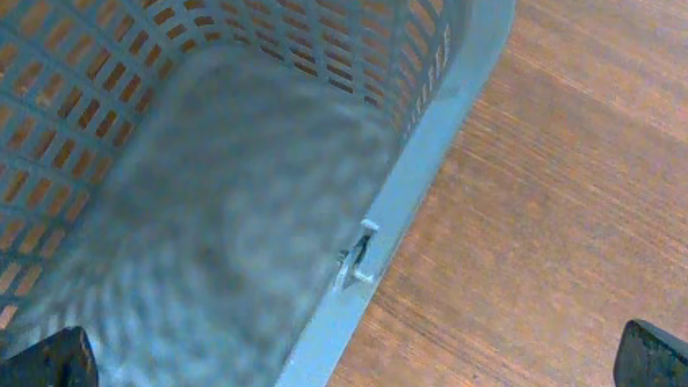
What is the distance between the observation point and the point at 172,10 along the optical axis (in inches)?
17.71

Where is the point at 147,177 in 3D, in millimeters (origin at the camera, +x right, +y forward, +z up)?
(-178, 487, 15)

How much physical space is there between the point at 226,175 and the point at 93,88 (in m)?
0.13

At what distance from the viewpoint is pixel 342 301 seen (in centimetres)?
20.1

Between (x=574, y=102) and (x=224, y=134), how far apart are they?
328 millimetres

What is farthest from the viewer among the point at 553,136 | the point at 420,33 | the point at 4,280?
the point at 553,136

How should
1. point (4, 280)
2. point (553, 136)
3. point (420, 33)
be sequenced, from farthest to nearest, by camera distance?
point (553, 136) → point (4, 280) → point (420, 33)

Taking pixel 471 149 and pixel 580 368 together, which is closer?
pixel 580 368

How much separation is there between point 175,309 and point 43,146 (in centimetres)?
16.8

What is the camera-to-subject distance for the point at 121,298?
1.533 ft

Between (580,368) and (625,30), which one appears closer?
(580,368)

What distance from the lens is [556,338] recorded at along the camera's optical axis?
0.45m

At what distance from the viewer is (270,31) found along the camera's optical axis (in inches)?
17.47

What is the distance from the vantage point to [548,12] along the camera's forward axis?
0.51 m

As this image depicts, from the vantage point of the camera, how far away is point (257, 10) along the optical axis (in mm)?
415

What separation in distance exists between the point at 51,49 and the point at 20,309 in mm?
234

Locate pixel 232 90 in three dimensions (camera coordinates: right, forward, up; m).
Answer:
(-0.104, 0.496, 0.097)

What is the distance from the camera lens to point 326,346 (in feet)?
0.65

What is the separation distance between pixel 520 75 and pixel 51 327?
481 millimetres

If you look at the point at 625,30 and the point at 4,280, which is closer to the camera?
the point at 4,280

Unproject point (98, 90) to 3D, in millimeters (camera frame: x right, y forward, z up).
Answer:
(-194, 421, 82)

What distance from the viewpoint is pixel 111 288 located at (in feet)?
1.54

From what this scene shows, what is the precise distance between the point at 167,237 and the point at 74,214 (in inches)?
3.32
